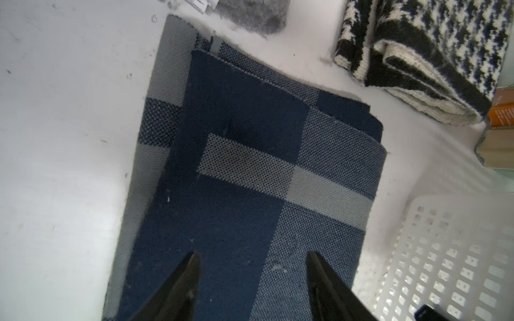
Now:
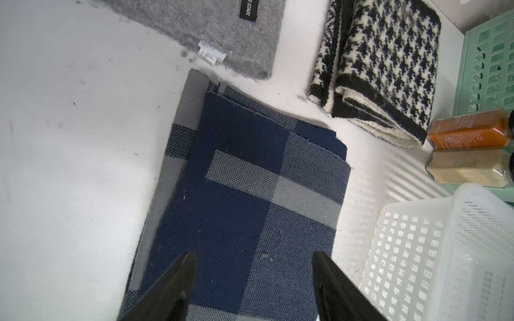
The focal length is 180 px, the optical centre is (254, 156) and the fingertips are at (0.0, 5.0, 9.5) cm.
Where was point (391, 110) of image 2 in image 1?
[451, 74]
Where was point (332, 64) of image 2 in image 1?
[369, 10]
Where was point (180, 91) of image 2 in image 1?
[154, 49]
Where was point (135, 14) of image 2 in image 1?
out of view
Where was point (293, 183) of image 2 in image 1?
[313, 174]
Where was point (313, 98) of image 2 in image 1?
[340, 60]
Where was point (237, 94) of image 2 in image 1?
[238, 55]
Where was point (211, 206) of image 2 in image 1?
[207, 208]
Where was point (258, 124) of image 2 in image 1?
[267, 96]
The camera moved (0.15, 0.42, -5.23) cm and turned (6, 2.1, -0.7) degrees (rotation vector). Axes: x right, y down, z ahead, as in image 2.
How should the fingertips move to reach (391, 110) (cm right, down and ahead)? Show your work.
In image 1: (451, 74)
Lens distortion: small
With the camera's turn undone = (451, 74) rotated by (-6, -2.1, 0.7) degrees = (431, 100)
Parallax in x = 431 - 391 = 40 px
Pixels from centre = 431 - 254 = 177 px
Depth = (focal length × move right - pixels from centre × move ahead) / parallax = (180 × 0.15 - 177 × (-5.23)) / 40 = (27 - (-925.71)) / 40 = 952.71 / 40 = 23.8 cm
Right of the camera ≈ 18.2 cm
Down from the camera ≈ -5.7 cm
From the fingertips = (right, down, depth) - fingertips = (18.2, -5.7, 23.8) - (0.0, 5.0, 9.5) = (18.2, -10.7, 14.3) cm
Would the fingertips close on that exact spot? no
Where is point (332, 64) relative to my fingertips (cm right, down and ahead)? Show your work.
In image 1: (369, 10)
Lens distortion: small
With the camera's turn undone = (369, 10) rotated by (-6, -2.1, 0.7) degrees = (354, 43)
Parallax in x = 354 - 332 = 22 px
Pixels from centre = 354 - 254 = 100 px
Depth = (focal length × move right - pixels from centre × move ahead) / parallax = (180 × 0.15 - 100 × (-5.23)) / 22 = (27 - (-523)) / 22 = 550 / 22 = 25.0 cm
Right of the camera ≈ 10.9 cm
Down from the camera ≈ -12.1 cm
From the fingertips = (right, down, depth) - fingertips = (10.9, -12.1, 25.0) - (0.0, 5.0, 9.5) = (10.9, -17.1, 15.5) cm
Would the fingertips close on that exact spot? no
